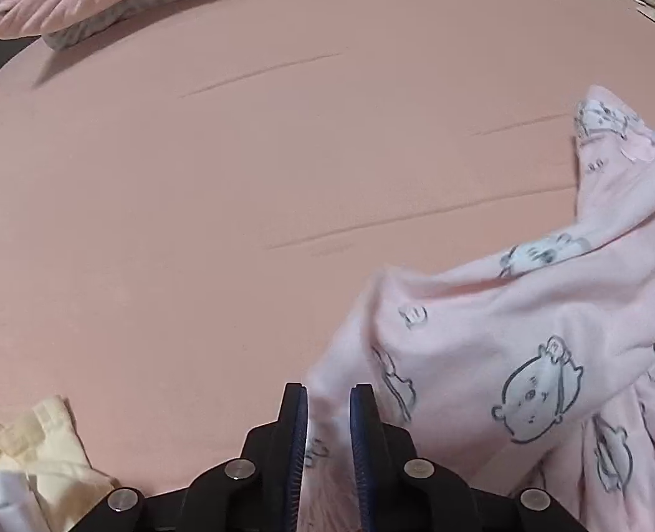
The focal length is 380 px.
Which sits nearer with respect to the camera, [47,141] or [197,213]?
[197,213]

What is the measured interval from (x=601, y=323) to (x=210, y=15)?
1.770ft

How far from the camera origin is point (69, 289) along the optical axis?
8.86 inches

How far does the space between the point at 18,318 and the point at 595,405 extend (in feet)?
1.201

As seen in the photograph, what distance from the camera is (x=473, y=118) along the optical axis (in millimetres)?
236

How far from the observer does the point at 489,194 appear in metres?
0.203

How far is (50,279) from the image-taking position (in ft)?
0.768

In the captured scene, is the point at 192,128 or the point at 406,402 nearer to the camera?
the point at 406,402

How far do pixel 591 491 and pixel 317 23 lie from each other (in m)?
0.435

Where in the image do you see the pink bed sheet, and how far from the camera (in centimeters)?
(207,180), 24.6 centimeters

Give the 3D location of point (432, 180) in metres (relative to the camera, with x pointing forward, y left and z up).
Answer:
(0.214, -0.060, 0.049)

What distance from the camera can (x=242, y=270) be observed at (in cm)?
20.5

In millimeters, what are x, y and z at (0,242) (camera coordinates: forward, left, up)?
(276, 317, 30)

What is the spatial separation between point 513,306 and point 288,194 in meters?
0.139

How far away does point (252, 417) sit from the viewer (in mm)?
164

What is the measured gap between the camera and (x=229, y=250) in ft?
0.701

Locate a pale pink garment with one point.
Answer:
(550,318)

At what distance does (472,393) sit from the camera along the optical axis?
0.482 feet

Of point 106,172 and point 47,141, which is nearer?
point 106,172
